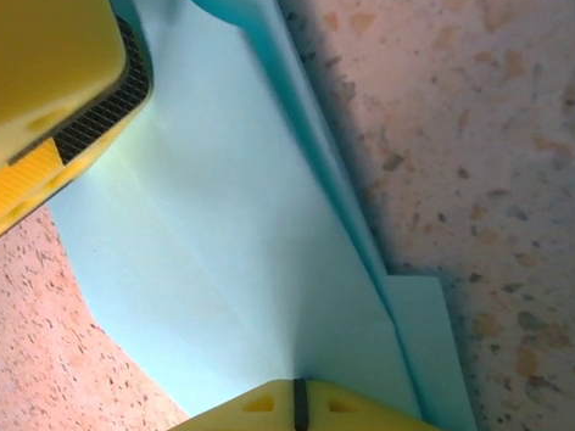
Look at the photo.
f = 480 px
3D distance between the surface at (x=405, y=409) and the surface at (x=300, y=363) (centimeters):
2
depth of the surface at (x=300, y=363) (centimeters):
9
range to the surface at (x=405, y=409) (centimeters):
8
